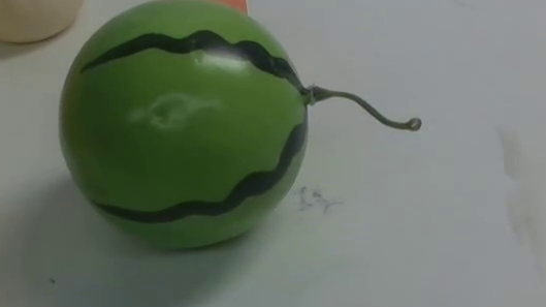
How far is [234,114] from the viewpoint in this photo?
0.834ft

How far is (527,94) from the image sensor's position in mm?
342

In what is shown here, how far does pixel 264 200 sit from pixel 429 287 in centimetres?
5.5

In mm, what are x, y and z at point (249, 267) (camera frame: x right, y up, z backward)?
(-7, -36, -292)

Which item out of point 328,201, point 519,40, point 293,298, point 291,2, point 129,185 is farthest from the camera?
point 291,2

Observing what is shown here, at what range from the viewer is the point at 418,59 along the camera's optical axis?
364 millimetres

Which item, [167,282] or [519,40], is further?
[519,40]

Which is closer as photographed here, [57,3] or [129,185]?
[129,185]

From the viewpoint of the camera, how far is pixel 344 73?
14.25 inches

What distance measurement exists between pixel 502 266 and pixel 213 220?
3.43 inches

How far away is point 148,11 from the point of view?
0.269m

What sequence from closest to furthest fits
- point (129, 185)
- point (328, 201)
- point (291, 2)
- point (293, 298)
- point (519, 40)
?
1. point (129, 185)
2. point (293, 298)
3. point (328, 201)
4. point (519, 40)
5. point (291, 2)

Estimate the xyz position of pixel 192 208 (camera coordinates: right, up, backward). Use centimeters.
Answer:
(-2.3, -1.5, -26.3)

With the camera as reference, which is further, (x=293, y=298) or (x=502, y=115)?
(x=502, y=115)

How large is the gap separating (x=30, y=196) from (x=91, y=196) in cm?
6.4

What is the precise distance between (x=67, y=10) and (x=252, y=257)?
0.158 m

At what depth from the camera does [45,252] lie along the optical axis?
0.998ft

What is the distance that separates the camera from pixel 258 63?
0.859ft

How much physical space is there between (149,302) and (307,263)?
0.166 ft

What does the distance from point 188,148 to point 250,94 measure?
2.3cm

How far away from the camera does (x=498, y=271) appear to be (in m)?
0.284

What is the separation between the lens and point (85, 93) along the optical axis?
0.849 feet

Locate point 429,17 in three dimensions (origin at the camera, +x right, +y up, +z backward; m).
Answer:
(0.062, 0.054, -0.383)
